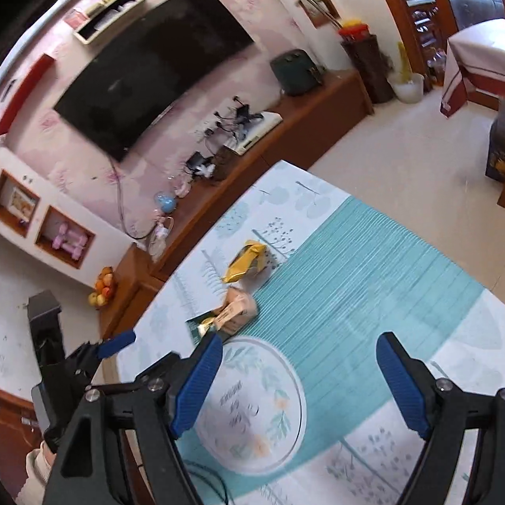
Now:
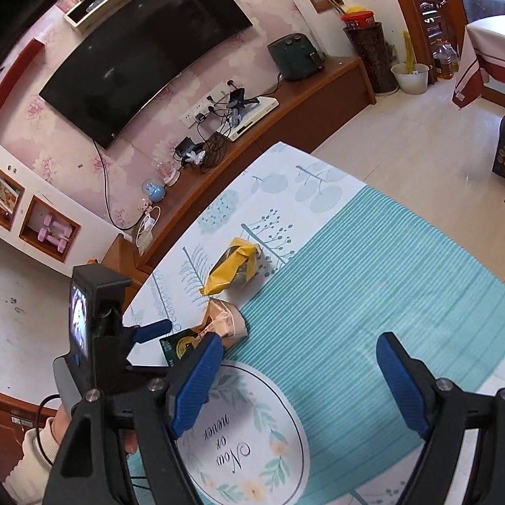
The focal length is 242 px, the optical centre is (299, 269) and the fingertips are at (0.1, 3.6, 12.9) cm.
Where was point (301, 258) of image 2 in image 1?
[300, 254]
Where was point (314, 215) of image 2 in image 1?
[310, 220]
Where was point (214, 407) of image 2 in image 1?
[229, 376]
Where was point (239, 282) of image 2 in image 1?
[251, 273]
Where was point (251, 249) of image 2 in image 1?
[261, 247]
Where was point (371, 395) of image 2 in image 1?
[353, 353]
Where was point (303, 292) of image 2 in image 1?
[301, 278]
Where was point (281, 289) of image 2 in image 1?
[284, 278]
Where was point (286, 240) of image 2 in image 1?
[288, 241]
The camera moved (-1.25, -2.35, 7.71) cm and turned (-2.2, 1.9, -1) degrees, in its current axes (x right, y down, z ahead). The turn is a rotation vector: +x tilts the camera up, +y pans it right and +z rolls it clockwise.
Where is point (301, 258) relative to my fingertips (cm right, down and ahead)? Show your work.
In image 1: (300, 254)
Lens distortion: too large to triangulate
Estimated depth ≈ 26.9 cm
Right of the camera = (x − centre x) × depth ÷ focal length = (301 − 299) × 26.9 ÷ 242 = 0.2 cm
Down from the camera = (y − centre y) × depth ÷ focal length = (258 − 269) × 26.9 ÷ 242 = -1.2 cm
Offset = (right, down, depth) − fingertips = (0.2, -1.2, 26.9) − (0.1, 3.6, 12.9) = (0.1, -4.8, 14.0) cm
Is that point where the fingertips would close? no
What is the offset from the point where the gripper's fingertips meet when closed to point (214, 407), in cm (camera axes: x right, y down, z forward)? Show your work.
In image 1: (229, 376)
Lens distortion: too large to triangulate
Estimated depth ≈ 24.0 cm
Right of the camera ≈ -10.1 cm
Down from the camera ≈ 16.3 cm
Offset = (right, down, depth) − fingertips = (-10.1, 16.3, 24.0) − (0.1, 3.6, 12.9) = (-10.2, 12.7, 11.1) cm
Is that point where the fingertips would close? no
